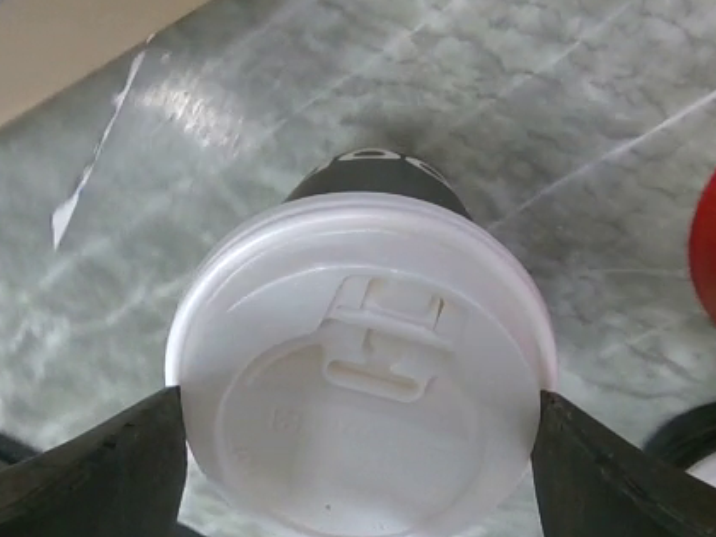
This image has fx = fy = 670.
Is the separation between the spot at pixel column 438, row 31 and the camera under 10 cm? no
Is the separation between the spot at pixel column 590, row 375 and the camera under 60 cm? yes
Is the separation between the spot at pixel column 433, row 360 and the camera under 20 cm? yes
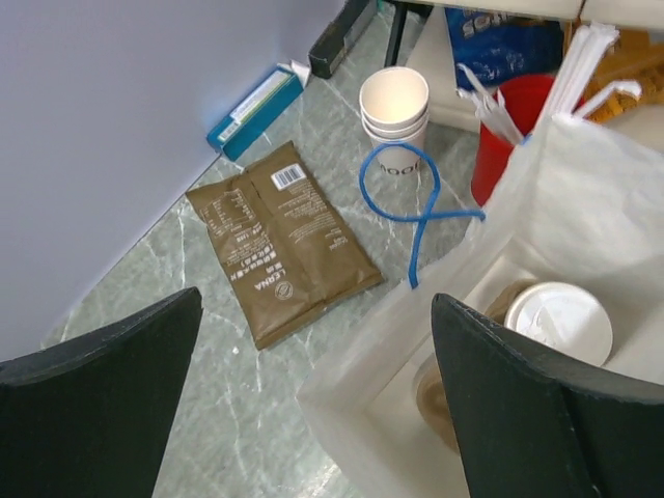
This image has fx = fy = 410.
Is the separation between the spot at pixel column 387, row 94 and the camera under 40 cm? no
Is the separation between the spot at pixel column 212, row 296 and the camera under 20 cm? no
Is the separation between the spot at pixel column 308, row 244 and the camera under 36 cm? no
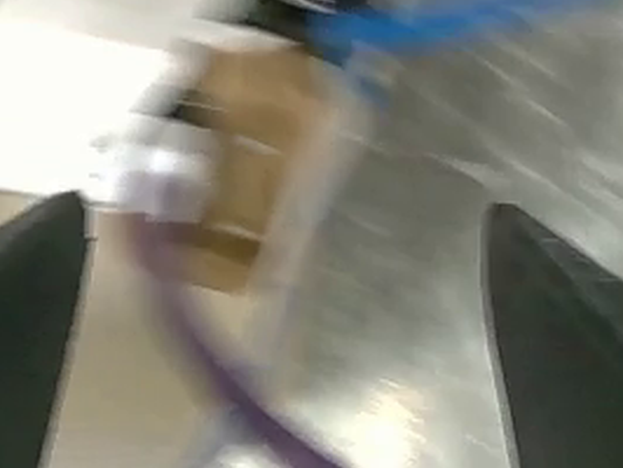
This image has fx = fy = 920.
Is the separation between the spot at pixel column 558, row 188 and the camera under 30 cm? no
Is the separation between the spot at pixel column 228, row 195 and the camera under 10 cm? no
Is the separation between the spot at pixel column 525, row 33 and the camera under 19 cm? no
